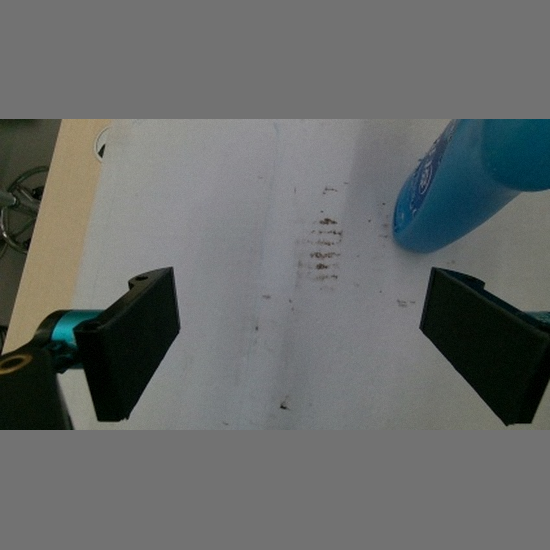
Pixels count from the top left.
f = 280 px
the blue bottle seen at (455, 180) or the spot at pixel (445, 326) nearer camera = spot at pixel (445, 326)
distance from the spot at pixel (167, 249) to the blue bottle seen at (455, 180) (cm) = 25.5
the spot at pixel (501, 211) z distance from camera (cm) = 25.2
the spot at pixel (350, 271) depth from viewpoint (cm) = 26.4
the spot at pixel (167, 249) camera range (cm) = 29.4
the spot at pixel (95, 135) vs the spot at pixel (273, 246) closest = spot at pixel (273, 246)
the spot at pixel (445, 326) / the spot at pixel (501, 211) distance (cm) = 23.2
